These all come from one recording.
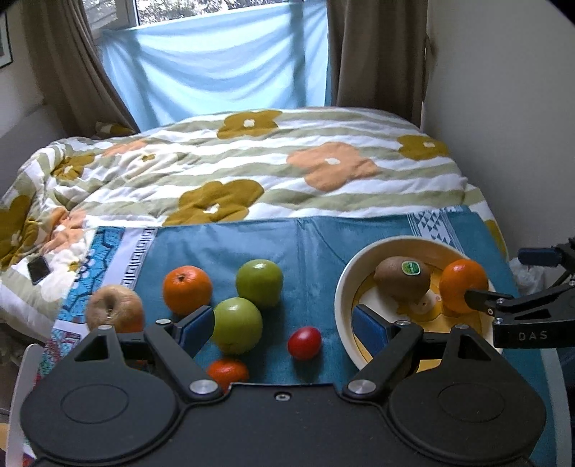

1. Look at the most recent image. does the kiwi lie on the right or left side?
Right.
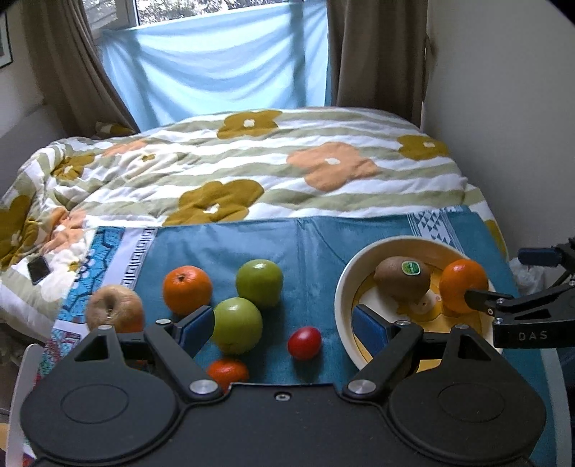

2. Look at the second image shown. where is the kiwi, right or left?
Right.
